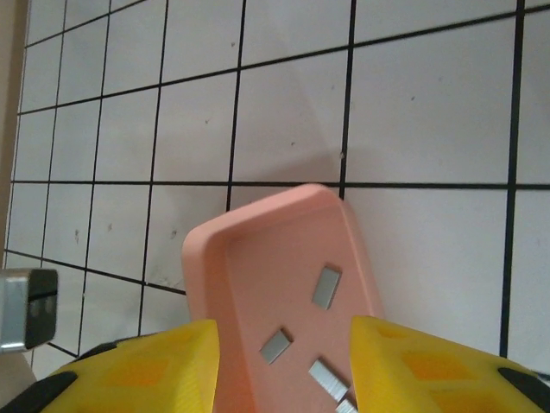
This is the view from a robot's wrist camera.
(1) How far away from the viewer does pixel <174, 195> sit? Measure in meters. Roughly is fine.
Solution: 0.32
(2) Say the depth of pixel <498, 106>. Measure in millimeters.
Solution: 197
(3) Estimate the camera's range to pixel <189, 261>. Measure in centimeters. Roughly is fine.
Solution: 25
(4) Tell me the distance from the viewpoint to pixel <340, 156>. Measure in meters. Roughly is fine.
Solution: 0.24
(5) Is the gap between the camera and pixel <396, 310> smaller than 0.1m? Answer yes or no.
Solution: No.
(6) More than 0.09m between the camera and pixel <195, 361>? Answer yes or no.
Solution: No.
